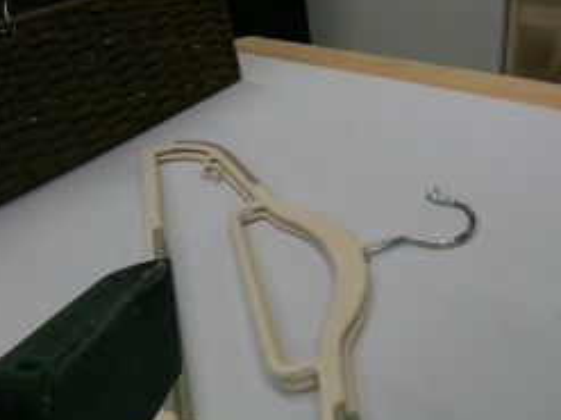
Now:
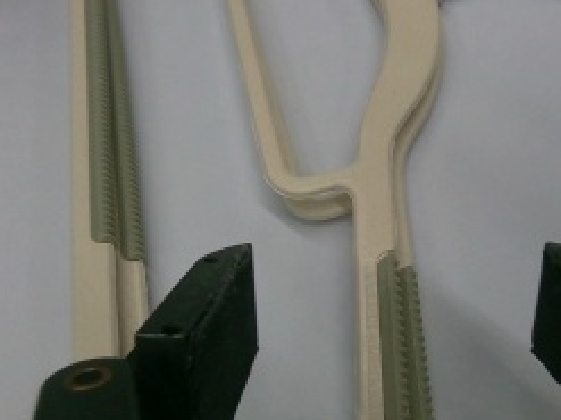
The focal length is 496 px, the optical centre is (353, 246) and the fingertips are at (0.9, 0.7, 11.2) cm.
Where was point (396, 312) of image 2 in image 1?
out of view
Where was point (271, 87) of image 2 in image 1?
[268, 313]
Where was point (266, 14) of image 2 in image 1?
[264, 271]
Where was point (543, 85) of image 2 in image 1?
[431, 300]
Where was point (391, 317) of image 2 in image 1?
out of view
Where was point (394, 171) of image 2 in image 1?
[342, 356]
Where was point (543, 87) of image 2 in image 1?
[431, 301]
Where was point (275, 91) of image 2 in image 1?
[271, 315]
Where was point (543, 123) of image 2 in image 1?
[433, 322]
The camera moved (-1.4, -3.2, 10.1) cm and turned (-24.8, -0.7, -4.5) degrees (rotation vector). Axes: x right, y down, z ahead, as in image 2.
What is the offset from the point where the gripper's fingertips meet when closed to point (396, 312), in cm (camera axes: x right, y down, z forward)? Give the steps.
Match in image 1: out of view, so can't triangulate
Depth ≈ 12.6 cm
Right of the camera = (x - centre x) · depth / focal length = (396 - 353) · 12.6 / 496 = 1.1 cm
Down from the camera = (y - centre y) · depth / focal length = (312 - 246) · 12.6 / 496 = 1.7 cm
Offset = (right, down, depth) - fingertips = (1.1, 1.7, 12.6) - (0.9, 0.7, 11.2) = (0.2, 1.0, 1.4) cm
If I closed now, would that point be between the fingertips? maybe
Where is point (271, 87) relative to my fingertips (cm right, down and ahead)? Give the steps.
Match in image 1: (268, 313)
Lens distortion: small
With the camera's turn undone = (268, 313) rotated by (24.8, 0.7, 4.5) degrees = (275, 87)
Parallax in x = 275 - 271 = 4 px, too small to triangulate
Depth ≈ 17.1 cm
Right of the camera = (x - centre x) · depth / focal length = (271 - 353) · 17.1 / 496 = -2.8 cm
Down from the camera = (y - centre y) · depth / focal length = (87 - 246) · 17.1 / 496 = -5.5 cm
Offset = (right, down, depth) - fingertips = (-2.8, -5.5, 17.1) - (0.9, 0.7, 11.2) = (-3.7, -6.2, 5.9) cm
If I closed now, would that point be between the fingertips? no
